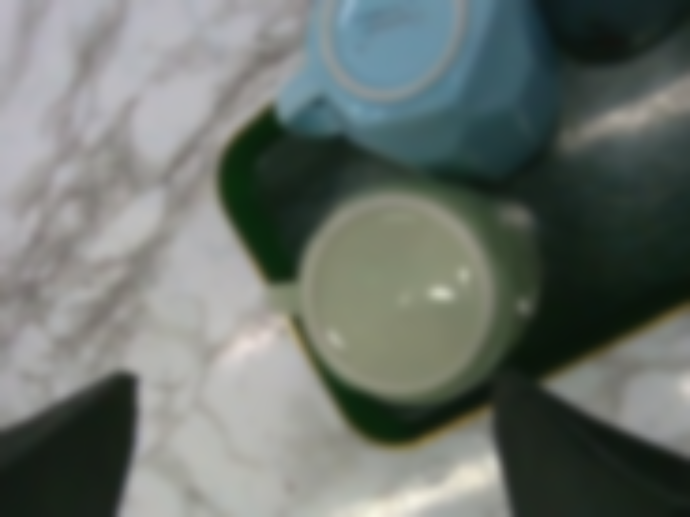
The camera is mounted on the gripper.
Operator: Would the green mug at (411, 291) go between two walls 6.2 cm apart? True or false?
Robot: False
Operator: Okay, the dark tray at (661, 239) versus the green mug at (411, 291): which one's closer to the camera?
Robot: green mug
